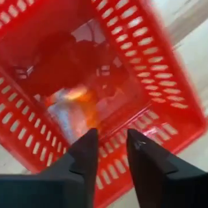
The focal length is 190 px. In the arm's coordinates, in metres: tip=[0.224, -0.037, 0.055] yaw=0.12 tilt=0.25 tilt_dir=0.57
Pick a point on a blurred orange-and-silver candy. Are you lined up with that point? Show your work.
Blurred orange-and-silver candy: pixel (74, 104)
Where the gripper would land: (93, 110)
Offset right in the picture ≈ -0.017 m
Offset up in the picture ≈ 0.008 m
Picture right, in the arm's axes = (cos(yaw), sin(yaw)) = (cos(0.12), sin(0.12)) = (0.993, 0.120)
Picture up, in the arm's axes = (-sin(yaw), cos(yaw)) = (-0.120, 0.993)
Move = offset right · picture right + offset up · picture up = -0.017 · (0.993, 0.120) + 0.008 · (-0.120, 0.993) = (-0.018, 0.006) m
Goal = tip + move = (0.224, -0.037) + (-0.018, 0.006) = (0.206, -0.031) m
Distance to move = √((-0.018)² + 0.006²) = 0.019 m
Lined up (within 0.02 m)? 0.019 < 0.02, so yes
